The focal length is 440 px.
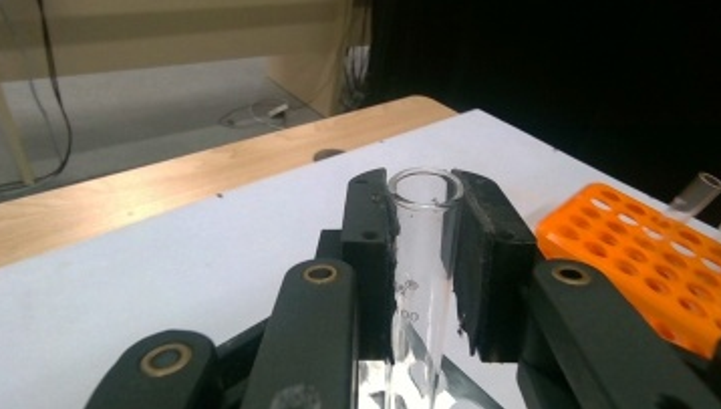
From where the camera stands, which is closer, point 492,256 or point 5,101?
point 492,256

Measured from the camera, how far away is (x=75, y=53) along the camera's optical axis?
4.132ft

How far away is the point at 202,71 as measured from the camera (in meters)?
2.206

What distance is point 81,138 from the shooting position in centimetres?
159.5

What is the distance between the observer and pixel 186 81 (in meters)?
2.083

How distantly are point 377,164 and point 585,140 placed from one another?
86.3 centimetres

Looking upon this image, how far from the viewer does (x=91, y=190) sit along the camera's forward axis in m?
0.395

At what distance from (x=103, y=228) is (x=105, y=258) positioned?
0.062m

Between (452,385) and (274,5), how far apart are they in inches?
63.89

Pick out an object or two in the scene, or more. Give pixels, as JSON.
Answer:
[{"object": "clear glass tube", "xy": [421, 262]}]

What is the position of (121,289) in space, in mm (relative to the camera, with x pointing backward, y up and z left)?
(-289, -55, 155)

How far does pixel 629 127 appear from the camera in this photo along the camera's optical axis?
39.86 inches

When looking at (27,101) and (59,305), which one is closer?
(59,305)

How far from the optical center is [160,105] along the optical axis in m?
1.862

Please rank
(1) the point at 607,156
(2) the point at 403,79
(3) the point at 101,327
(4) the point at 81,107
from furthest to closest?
1. (4) the point at 81,107
2. (2) the point at 403,79
3. (1) the point at 607,156
4. (3) the point at 101,327

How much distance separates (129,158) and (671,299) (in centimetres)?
163.2

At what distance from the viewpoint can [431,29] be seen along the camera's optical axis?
4.489 feet

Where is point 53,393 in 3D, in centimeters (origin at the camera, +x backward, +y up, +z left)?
(-23.0, -9.8, 15.9)
